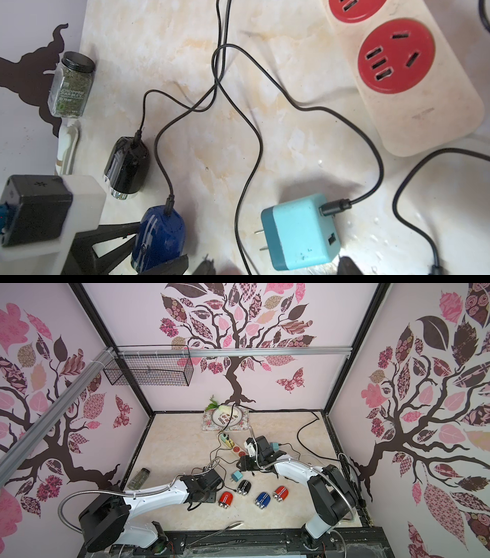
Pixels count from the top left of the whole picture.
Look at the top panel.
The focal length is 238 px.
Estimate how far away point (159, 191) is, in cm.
29.8
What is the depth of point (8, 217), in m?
0.136
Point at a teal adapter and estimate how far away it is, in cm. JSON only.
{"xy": [301, 231], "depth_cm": 15.9}
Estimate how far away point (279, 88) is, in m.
0.202
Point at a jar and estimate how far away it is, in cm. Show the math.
Pixel: (70, 88)
Edges: (62, 117), (80, 53)
Apparent size = √((80 - 62)² + (117 - 53)²) = 66 px
Physical size ≈ 11.4 cm
Distance = focal length · physical size / apparent size = 238 · 11.4 / 66 = 41.1 cm
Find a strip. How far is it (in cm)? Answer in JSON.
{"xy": [422, 110], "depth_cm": 12.0}
